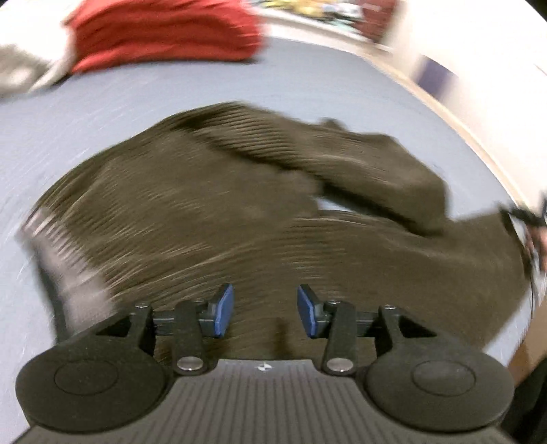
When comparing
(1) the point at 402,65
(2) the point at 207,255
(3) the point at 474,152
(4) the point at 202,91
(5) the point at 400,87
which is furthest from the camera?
(1) the point at 402,65

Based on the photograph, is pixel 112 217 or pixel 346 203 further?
pixel 346 203

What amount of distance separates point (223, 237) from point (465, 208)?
21.79 inches

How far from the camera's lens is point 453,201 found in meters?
0.456

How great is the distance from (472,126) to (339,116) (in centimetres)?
120.2

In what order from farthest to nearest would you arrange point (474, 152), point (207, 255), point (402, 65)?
point (402, 65) > point (474, 152) > point (207, 255)

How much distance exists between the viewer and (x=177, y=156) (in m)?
0.311

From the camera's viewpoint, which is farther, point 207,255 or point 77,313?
point 207,255

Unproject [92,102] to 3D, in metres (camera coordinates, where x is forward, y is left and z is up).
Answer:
(0.410, 0.374, 0.272)

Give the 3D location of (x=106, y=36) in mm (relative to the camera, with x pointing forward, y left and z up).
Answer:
(451, 444, 536)

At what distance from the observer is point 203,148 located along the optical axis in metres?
0.334

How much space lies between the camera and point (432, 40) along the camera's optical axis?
3.516 feet

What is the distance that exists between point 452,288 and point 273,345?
0.271 metres

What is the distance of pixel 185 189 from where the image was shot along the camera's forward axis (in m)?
0.278

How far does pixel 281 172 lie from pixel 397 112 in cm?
66.6

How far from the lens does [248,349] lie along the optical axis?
0.627 ft

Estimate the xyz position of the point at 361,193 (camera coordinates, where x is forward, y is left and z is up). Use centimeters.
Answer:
(32.1, -12.9, 4.5)

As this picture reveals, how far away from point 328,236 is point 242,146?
17.3cm

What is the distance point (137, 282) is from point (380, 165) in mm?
341

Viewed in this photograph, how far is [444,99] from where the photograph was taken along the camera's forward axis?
117.4 cm

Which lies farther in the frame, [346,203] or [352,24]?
[352,24]

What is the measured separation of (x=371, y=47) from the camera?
1.238m

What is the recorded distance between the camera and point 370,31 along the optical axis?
1.130 m
